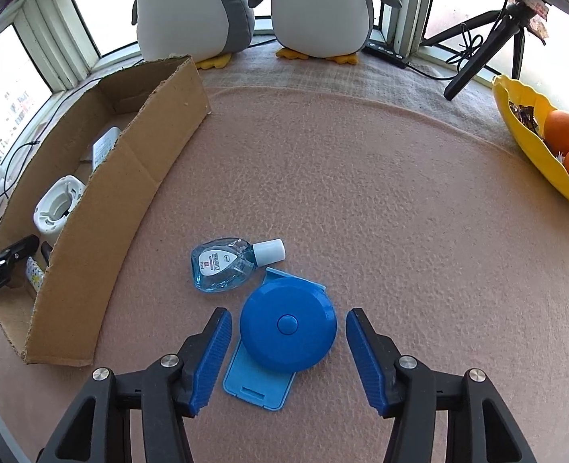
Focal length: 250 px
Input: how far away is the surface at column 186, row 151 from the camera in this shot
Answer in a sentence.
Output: Looking through the camera, the surface at column 186, row 151 is about 19.8 cm away.
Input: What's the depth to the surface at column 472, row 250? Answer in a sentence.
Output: The surface at column 472, row 250 sits 14.3 cm from the camera.
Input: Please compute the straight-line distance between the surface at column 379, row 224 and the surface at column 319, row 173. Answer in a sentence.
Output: Between the surface at column 379, row 224 and the surface at column 319, row 173, the distance is 5.7 cm.
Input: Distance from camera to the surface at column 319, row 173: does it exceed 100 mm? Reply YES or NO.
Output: YES
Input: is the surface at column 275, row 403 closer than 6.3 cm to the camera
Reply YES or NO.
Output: NO
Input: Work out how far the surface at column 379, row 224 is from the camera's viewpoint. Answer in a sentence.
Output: Looking through the camera, the surface at column 379, row 224 is about 15.6 cm away.
